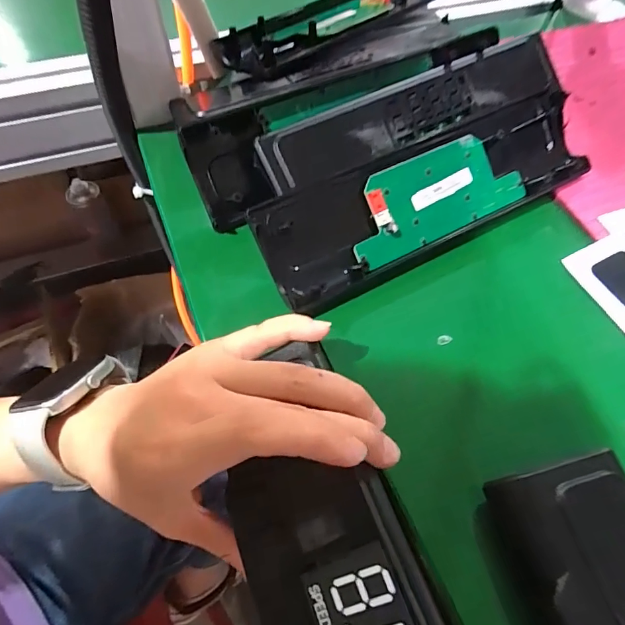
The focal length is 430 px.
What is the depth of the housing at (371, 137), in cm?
29.2
